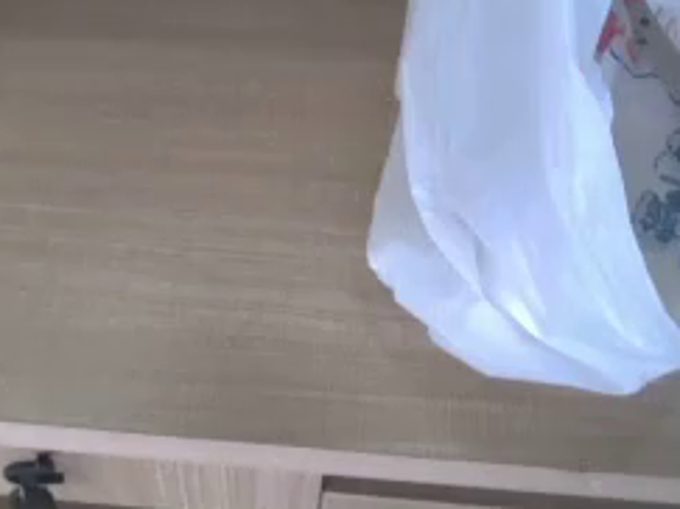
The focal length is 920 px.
[request] Compute the depth of pixel 524,227 in camera coordinates. Answer in meters. Just the number.
[reply] 0.378
[request] Need depth of pixel 160,482 from the camera. Answer in meters. Just the number.
[reply] 0.486
[request] Does pixel 202,376 sit beyond the 0.9 m mark from the camera? Reply YES or NO.
[reply] NO
[request] For this image, determine the depth of pixel 43,118. Answer in meters. Just the number.
[reply] 0.518
[request] For this image, determine the depth of pixel 88,144. Answer in meters. Just the number.
[reply] 0.509
[request] How far back from the lens is pixel 222,325? Answer in meters. Just the number.
[reply] 0.448
[request] If I'm looking through this camera, how far away is pixel 356,292? Answer in meters. Just the number.
[reply] 0.468
